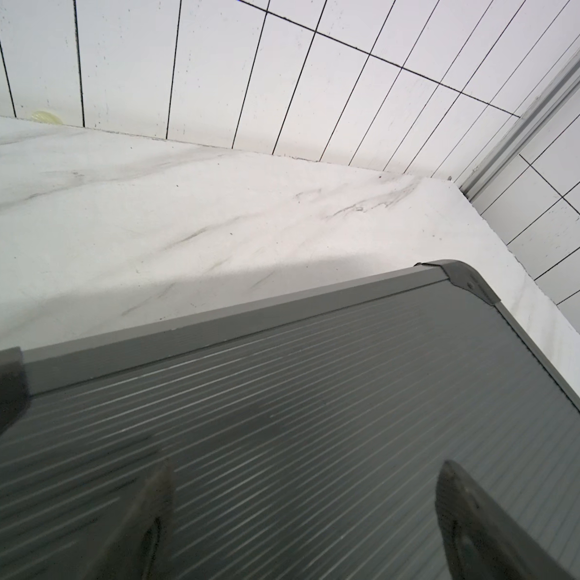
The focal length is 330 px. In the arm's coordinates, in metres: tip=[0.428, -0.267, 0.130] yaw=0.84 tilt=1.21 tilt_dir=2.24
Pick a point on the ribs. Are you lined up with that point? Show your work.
Ribs: pixel (305, 470)
Spot straight below the gripper: (276, 483)
Gap right in the picture ≈ 0.009 m
Gap up in the picture ≈ 0.004 m
Picture right, in the arm's axes = (cos(yaw), sin(yaw)) = (cos(0.84), sin(0.84)) = (0.667, 0.745)
Picture up, in the arm's axes = (-sin(yaw), cos(yaw)) = (-0.745, 0.667)
Move = gap right × picture right + gap up × picture up = 0.009 × (0.667, 0.745) + 0.004 × (-0.745, 0.667) = (0.003, 0.009) m
Goal = tip + move = (0.428, -0.267) + (0.003, 0.009) = (0.431, -0.258) m
Length of the move = √(0.003² + 0.009²) = 0.009 m
Lined up (within 0.02 m)? 0.009 < 0.02, so yes
